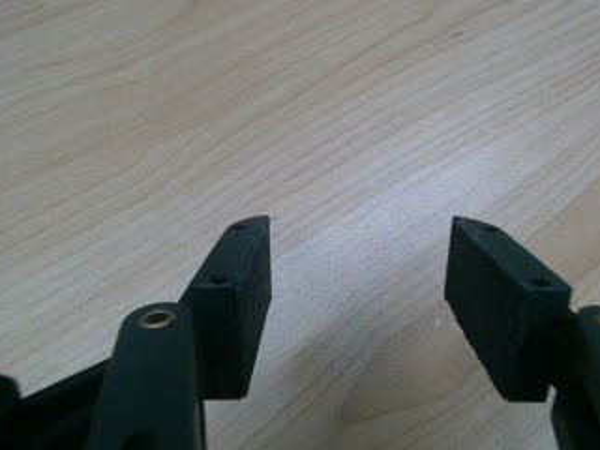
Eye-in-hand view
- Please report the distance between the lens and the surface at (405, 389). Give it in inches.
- 4.6 inches
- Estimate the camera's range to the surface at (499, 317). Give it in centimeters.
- 7.6 centimeters
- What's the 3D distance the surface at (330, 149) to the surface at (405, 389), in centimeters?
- 9.6 centimeters
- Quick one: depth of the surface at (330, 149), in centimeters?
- 16.8 centimeters
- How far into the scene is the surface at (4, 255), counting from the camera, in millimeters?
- 159 millimeters
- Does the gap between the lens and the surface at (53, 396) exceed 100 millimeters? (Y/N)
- N
